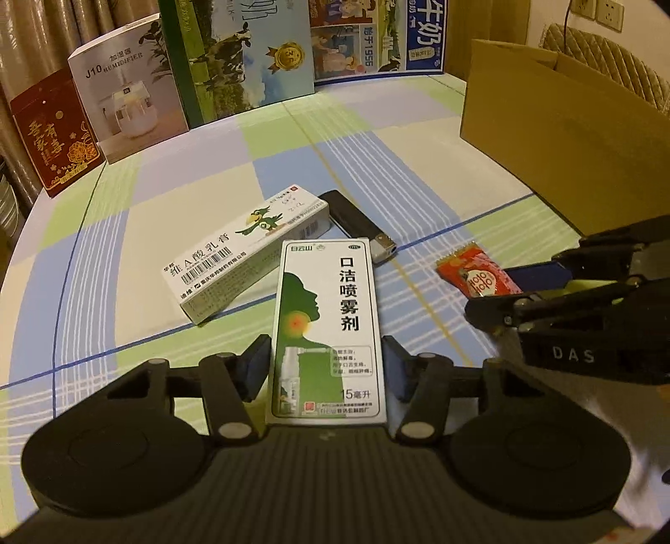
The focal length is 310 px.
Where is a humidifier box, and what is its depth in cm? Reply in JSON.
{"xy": [126, 92], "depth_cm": 30.4}
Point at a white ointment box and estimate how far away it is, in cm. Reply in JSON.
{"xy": [247, 255], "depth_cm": 19.8}
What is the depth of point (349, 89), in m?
0.449
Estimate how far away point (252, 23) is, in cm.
31.8
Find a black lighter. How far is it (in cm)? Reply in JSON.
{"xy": [356, 226], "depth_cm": 23.8}
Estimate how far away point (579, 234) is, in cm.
23.1
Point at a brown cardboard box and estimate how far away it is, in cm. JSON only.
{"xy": [557, 138], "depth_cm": 21.2}
